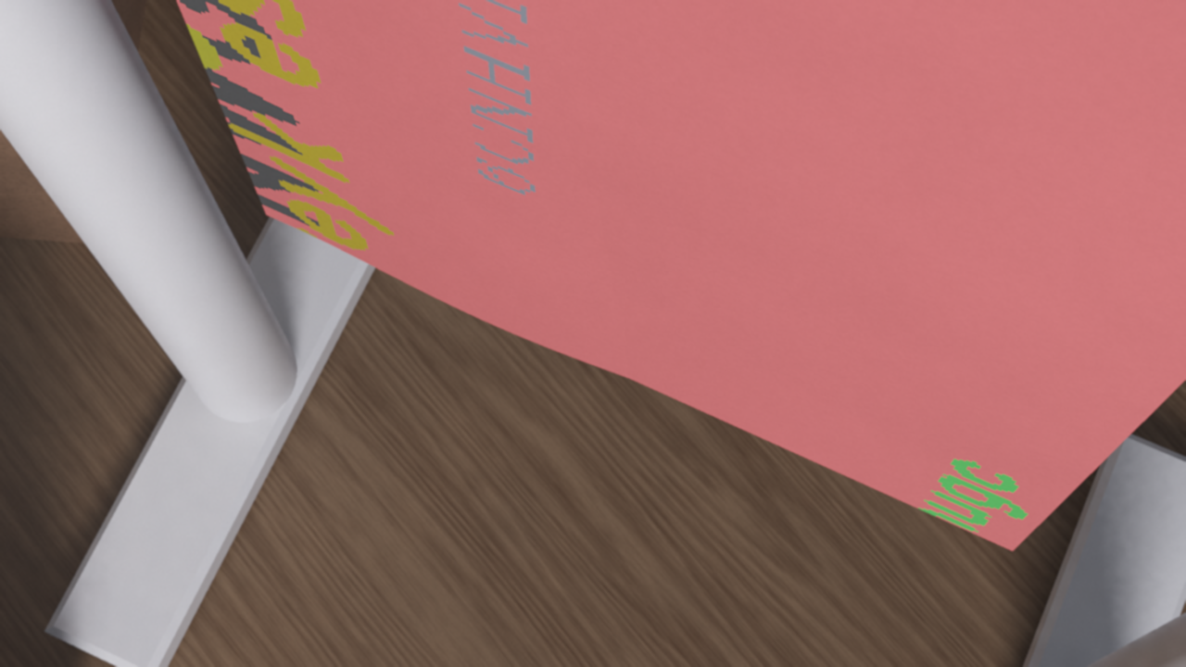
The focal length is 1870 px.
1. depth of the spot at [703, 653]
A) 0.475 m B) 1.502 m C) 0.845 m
A
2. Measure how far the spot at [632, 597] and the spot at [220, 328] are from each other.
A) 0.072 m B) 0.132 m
B
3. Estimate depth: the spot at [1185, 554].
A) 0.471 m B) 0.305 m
A
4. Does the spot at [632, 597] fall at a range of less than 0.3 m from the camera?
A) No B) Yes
A
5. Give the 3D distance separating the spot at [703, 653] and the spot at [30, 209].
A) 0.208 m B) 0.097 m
A
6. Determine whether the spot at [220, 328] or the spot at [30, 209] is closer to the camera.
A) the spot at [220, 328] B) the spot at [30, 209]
A
